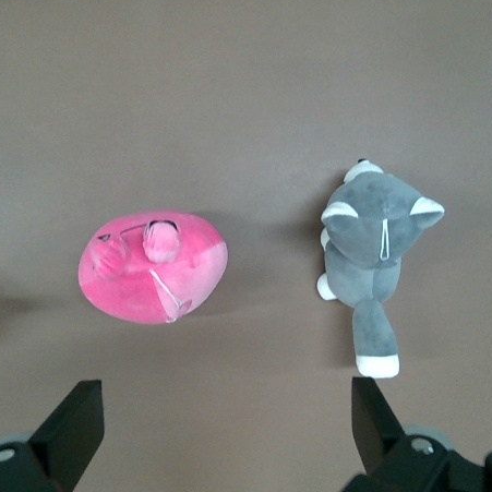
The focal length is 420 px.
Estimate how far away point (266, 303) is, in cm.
63.3
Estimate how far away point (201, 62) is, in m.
0.621
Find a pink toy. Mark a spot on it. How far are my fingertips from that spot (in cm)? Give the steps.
Where the fingertips would meet: pixel (228, 385), depth ≈ 16.4 cm
Pink toy: pixel (152, 265), depth ≈ 47.6 cm
Ahead = object depth − fingertip depth = 47.6 − 16.4 = 31.2 cm
Right of the fingertips ≈ -10.6 cm
Down from the fingertips ≈ -2.2 cm
Distance = √(ahead² + right² + down²) = √(31.2² + (-10.6)² + (-2.2)²) = 33.0 cm
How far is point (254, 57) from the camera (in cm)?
62.1
